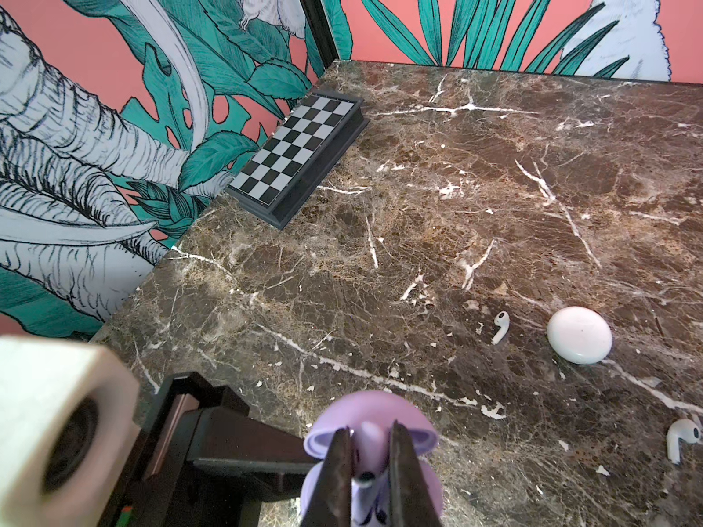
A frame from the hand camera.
How much more depth does the white case at pixel <579, 335> have than the lilac earbud at pixel <367, 434>? (Unit: millimeters)
Answer: 168 mm
How far away from the viewer does the open lilac case at pixel <370, 406> sit? (Unit: millimeters)
Answer: 104 mm
Tell which is farther away: the point at <452, 258> or the point at <70, 46>.
Answer: the point at <70, 46>
Depth reading at the point at <450, 158>? (Unit: millimeters)
Answer: 433 mm
